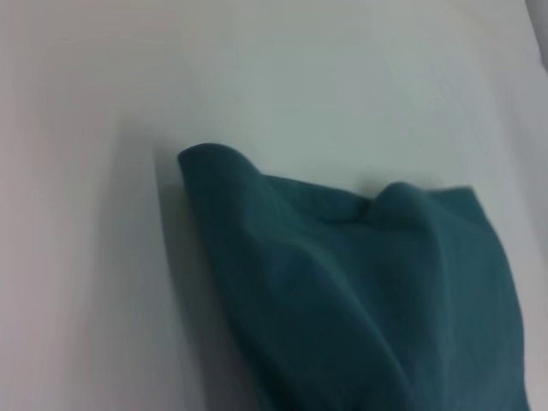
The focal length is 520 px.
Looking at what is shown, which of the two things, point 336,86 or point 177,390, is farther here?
point 336,86

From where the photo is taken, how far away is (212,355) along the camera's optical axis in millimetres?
215

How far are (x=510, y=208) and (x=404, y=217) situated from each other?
0.769ft

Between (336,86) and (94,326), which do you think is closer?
(94,326)

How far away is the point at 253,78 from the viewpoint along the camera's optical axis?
283 millimetres

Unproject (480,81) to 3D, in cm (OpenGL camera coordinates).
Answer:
(21.5, 12.9, -53.5)

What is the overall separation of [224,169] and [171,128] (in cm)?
3.0

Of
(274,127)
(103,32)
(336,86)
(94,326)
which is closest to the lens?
(94,326)

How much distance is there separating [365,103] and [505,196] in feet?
0.70

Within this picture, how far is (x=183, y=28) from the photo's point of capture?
257mm

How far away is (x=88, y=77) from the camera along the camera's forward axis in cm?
21.1

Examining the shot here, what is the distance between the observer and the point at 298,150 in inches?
11.55

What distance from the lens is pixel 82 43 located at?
8.42 inches

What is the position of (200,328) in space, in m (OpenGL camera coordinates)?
(-0.028, -0.049, -0.214)

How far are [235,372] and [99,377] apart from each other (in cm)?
6.1

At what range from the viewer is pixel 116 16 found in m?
0.23

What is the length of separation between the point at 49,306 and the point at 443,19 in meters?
0.47

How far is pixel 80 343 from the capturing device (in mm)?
179

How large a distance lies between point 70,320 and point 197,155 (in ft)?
0.29

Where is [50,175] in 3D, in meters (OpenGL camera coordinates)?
(-0.078, 0.012, -0.188)

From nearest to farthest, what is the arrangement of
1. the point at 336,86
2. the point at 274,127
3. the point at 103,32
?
the point at 103,32 → the point at 274,127 → the point at 336,86

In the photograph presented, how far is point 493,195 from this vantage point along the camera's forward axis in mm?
474
